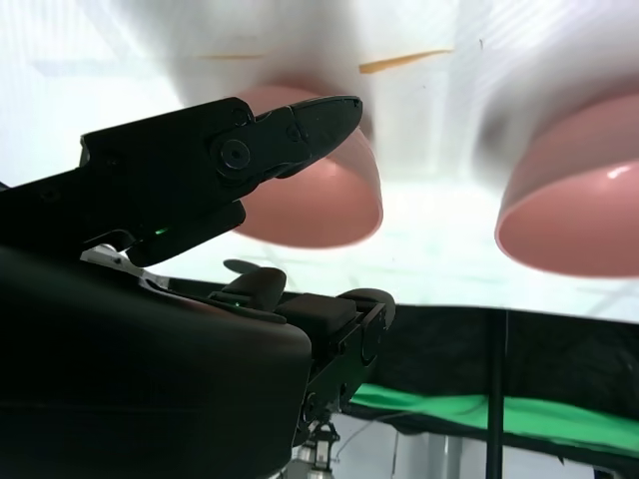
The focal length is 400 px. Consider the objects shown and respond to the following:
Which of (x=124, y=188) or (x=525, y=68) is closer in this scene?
(x=124, y=188)

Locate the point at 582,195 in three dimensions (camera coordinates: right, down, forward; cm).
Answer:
(15.8, -2.9, 23.6)

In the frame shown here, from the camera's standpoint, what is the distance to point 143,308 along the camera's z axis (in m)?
0.063

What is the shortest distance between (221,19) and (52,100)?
0.503 feet

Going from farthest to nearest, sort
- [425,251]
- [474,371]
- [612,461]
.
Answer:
[612,461], [474,371], [425,251]

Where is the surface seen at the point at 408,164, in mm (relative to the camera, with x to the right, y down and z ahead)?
(56, -51, 256)

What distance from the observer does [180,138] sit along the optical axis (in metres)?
0.078

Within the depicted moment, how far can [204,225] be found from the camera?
0.093 meters

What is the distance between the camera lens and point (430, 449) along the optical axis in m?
1.613

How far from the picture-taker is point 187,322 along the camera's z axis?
67mm

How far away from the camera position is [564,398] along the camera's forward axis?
0.682 meters

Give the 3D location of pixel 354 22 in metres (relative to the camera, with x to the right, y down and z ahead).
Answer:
(0.014, -0.097, 0.172)

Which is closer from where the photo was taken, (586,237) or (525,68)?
(525,68)

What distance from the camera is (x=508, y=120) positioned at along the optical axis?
0.208 metres

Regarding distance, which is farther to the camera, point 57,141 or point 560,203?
point 57,141

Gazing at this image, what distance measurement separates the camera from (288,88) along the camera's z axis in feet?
0.669

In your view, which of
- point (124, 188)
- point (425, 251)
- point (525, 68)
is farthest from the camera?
point (425, 251)

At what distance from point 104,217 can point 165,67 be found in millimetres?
179

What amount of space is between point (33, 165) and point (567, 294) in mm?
531

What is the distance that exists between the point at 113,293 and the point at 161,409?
2.0 cm

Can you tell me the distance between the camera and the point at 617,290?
1.243 ft

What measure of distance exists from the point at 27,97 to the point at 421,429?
104.2cm

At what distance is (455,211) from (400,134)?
0.095 metres
